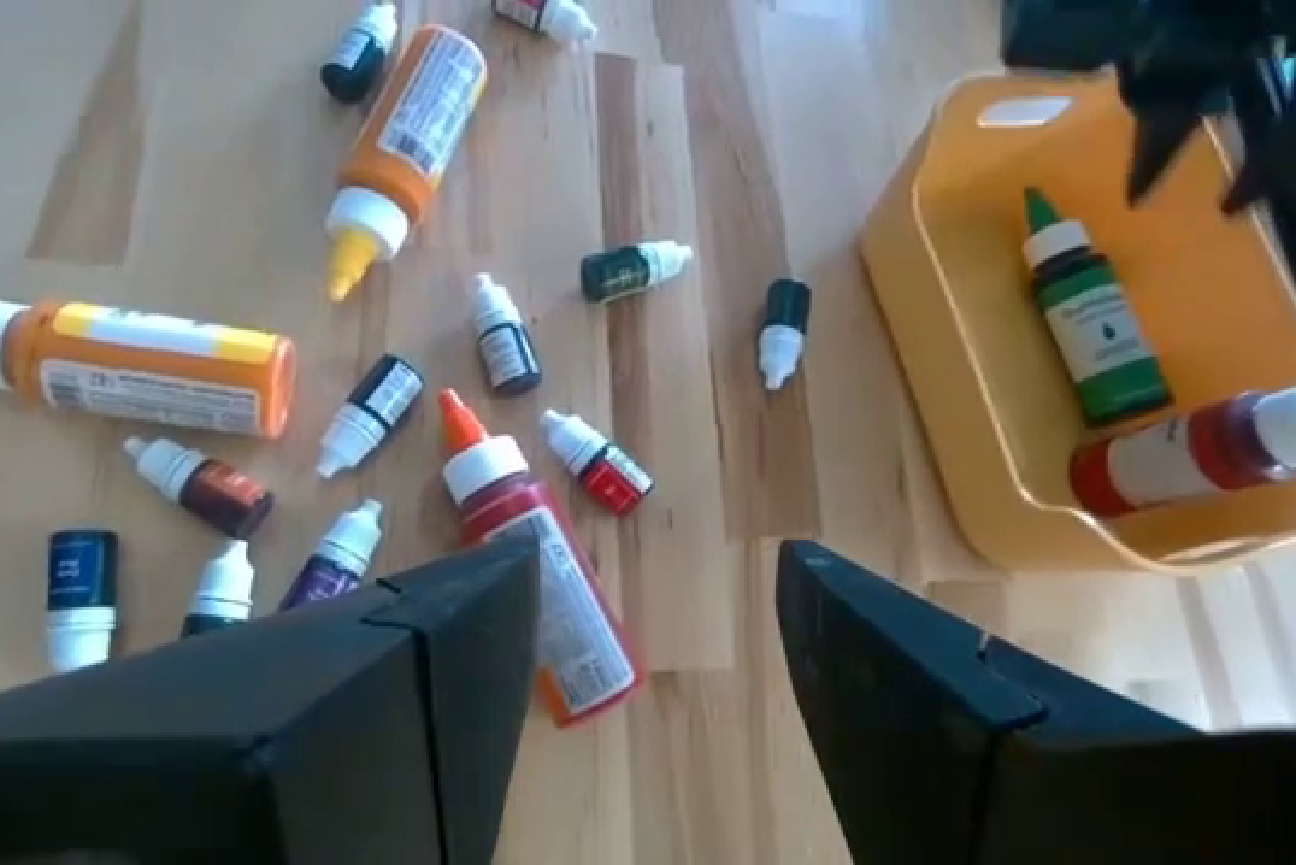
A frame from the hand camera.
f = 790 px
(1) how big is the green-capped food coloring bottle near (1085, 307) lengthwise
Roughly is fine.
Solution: 12 centimetres
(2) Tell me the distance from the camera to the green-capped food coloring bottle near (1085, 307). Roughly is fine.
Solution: 36 centimetres
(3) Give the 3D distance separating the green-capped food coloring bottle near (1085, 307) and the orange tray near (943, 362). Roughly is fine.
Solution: 9 centimetres
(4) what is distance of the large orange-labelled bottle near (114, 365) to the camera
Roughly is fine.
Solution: 24 centimetres
